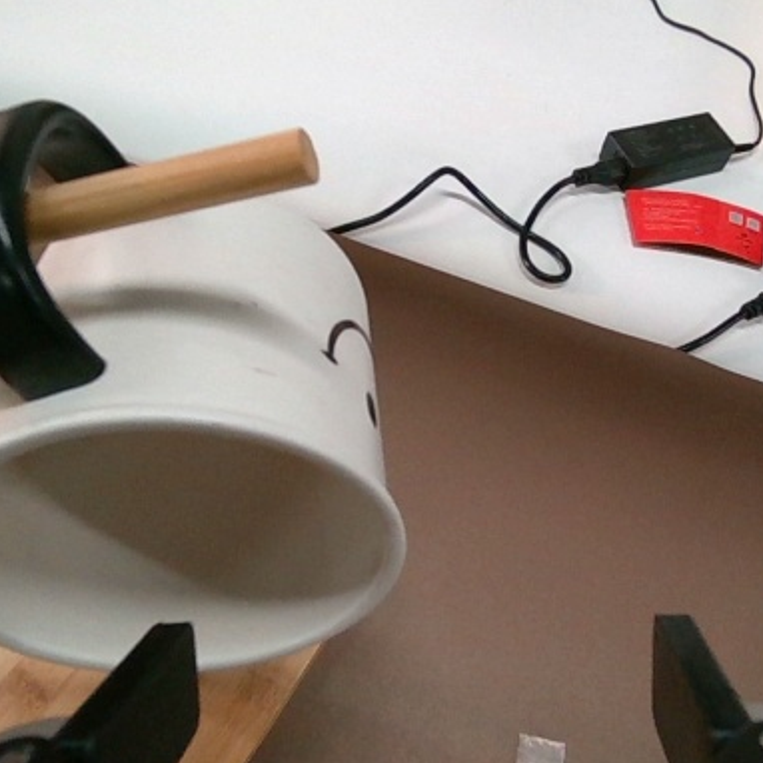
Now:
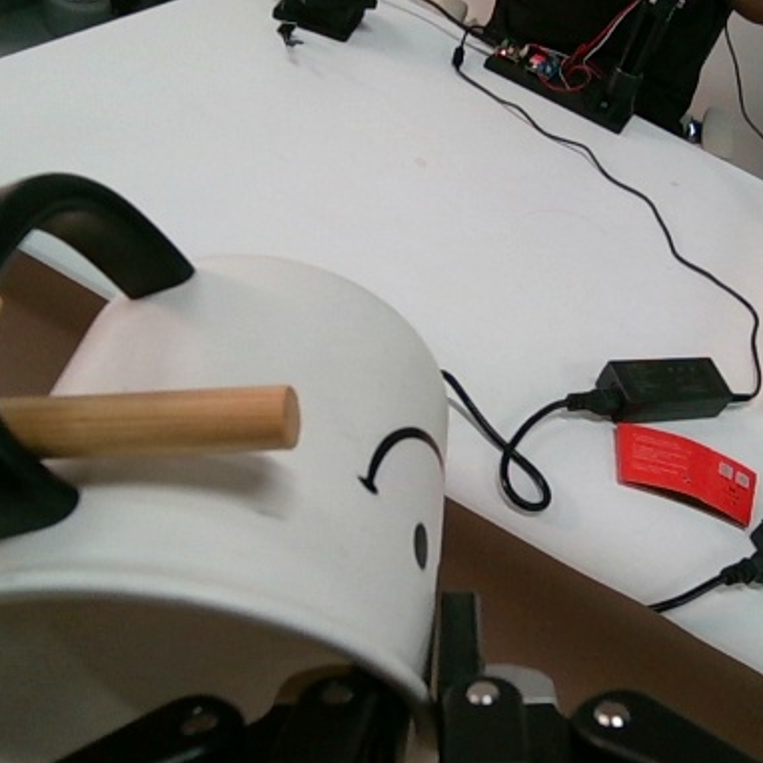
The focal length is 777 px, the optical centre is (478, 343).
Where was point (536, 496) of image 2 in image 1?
[557, 269]
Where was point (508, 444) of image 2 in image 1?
[523, 227]
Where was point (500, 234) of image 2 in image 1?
[481, 27]
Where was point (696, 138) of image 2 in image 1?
out of view
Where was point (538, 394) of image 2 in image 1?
[544, 176]
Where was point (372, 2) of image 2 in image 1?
out of view
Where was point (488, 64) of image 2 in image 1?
out of view
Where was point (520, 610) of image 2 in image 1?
[558, 368]
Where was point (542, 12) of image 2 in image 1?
out of view
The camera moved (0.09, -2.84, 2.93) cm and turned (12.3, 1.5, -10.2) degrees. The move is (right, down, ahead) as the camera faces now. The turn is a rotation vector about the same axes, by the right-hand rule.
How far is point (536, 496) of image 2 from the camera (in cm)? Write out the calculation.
Same point in image 1: (557, 269)
Lens distortion: small
With the camera's turn undone = (557, 269) rotated by (-12.3, -1.5, 10.2) degrees = (534, 449)
Shift in y = 449 − 496 = -47 px
Pixels from centre = 449 − 343 = 106 px
Depth = (focal length × move down − pixels from centre × move ahead) ÷ shift = (777 × (-2.84) − 106 × 2.93) ÷ (-47) = (-2206.68 − 310.58) ÷ (-47) = -2517.26 ÷ (-47) = 53.6 cm
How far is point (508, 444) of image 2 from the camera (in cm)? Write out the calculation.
Same point in image 1: (523, 227)
Lens distortion: small
With the camera's turn undone = (523, 227) rotated by (-12.3, -1.5, 10.2) degrees = (507, 402)
Shift in y = 402 − 444 = -42 px
Pixels from centre = 402 − 343 = 59 px
Depth = (focal length × move down − pixels from centre × move ahead) ÷ shift = (777 × (-2.84) − 59 × 2.93) ÷ (-42) = (-2206.68 − 172.87) ÷ (-42) = -2379.55 ÷ (-42) = 56.7 cm
